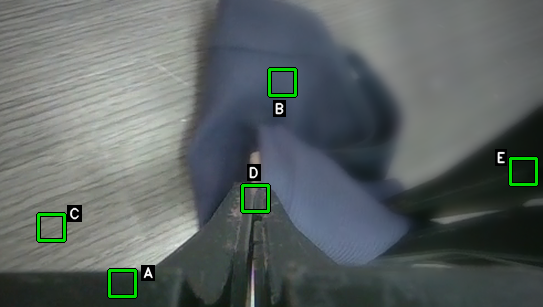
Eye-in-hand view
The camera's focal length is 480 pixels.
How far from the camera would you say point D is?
13 cm

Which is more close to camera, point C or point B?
point C

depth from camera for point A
3 cm

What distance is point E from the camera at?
15 cm

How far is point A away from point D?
10 cm

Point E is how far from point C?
17 cm

